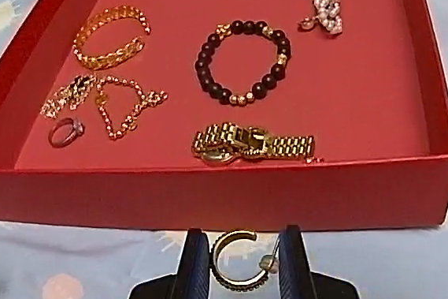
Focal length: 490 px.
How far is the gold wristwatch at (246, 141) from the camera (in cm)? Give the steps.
Actual size ≈ 5.9 cm
Edge pixels: (193, 145), (313, 138)
Apparent size = √((313 − 193)² + (145 − 138)²) = 120 px
Depth = focal length × actual size ÷ apparent size = 490 × 5.9 ÷ 120 = 24.1 cm
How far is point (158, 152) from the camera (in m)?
0.255
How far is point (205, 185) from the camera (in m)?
0.183
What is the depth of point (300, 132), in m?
0.242
